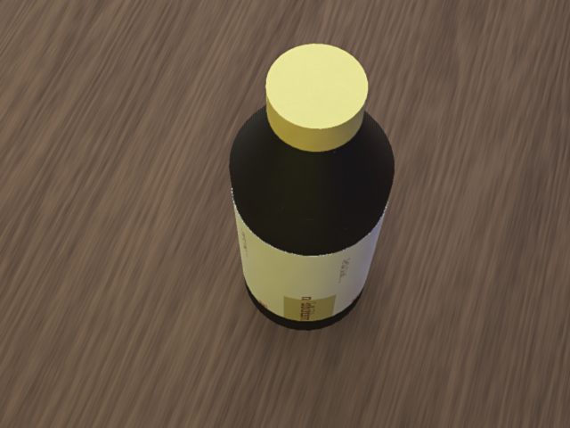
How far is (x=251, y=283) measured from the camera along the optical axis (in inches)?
12.83

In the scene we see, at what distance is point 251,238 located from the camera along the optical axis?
27.5 cm

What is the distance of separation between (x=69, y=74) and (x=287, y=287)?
0.193 m

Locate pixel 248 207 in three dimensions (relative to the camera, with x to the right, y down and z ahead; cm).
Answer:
(-1.3, -0.2, 25.5)

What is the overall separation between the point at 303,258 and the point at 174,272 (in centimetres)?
11.1

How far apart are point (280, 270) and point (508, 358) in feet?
0.415

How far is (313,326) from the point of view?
34.3 cm

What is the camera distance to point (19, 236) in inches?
14.48

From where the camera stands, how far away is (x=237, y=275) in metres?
0.359

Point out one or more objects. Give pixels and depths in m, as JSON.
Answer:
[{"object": "bottle", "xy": [310, 189], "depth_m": 0.239}]

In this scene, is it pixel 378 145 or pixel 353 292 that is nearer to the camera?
pixel 378 145

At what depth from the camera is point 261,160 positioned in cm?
24.3

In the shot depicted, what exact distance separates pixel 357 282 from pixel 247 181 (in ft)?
0.282

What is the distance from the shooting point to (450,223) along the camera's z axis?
0.371 metres

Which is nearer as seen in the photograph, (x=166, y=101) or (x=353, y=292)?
(x=353, y=292)

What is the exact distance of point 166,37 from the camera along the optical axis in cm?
41.9

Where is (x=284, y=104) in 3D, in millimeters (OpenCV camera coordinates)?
(0, -32, 218)

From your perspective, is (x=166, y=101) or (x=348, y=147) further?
(x=166, y=101)
